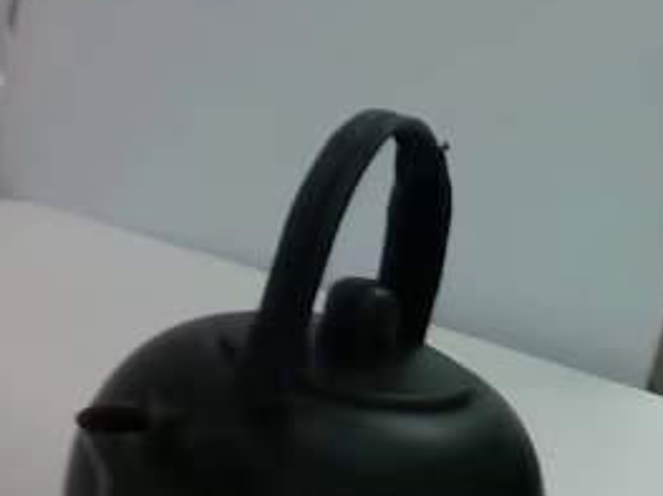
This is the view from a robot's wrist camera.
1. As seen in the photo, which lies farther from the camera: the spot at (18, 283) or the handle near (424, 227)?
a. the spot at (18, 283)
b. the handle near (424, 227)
a
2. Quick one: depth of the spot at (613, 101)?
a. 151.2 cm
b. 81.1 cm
b
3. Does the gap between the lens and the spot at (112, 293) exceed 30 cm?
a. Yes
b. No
a
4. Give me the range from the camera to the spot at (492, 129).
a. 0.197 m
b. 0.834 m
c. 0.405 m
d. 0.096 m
b
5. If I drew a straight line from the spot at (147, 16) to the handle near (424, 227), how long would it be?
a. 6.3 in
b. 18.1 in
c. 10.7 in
b
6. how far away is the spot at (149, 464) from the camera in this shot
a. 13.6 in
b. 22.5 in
a
